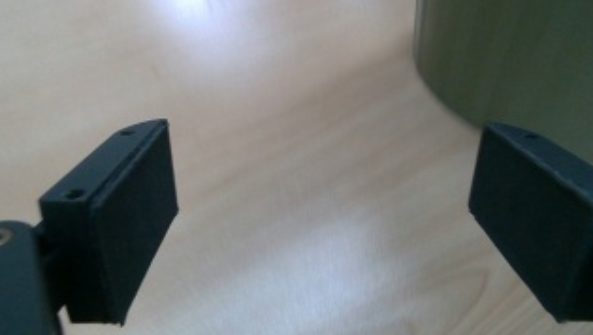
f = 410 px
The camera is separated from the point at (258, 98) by 0.242m.
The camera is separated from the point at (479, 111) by 0.206m.
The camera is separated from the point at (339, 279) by 0.173m.
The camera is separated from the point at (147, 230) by 0.094m.
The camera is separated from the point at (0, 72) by 0.277m.
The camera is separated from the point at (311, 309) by 0.166m.
